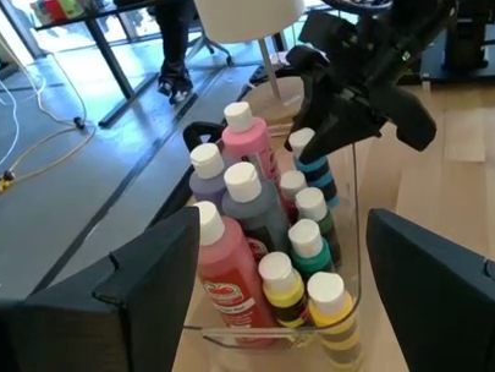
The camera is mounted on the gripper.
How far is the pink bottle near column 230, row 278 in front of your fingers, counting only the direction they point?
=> 16.3 centimeters.
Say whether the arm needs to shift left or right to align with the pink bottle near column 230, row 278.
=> Left.
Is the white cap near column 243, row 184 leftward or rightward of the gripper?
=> Left.
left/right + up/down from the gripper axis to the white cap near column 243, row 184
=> 1.3 centimeters left, 7.5 centimeters down.
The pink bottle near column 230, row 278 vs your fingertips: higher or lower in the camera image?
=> Lower.
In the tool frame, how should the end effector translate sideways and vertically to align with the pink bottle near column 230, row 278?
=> 2.3 centimeters left, 14.1 centimeters down.
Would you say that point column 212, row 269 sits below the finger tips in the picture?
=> Yes.
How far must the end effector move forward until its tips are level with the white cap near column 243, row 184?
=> 19.5 centimeters.
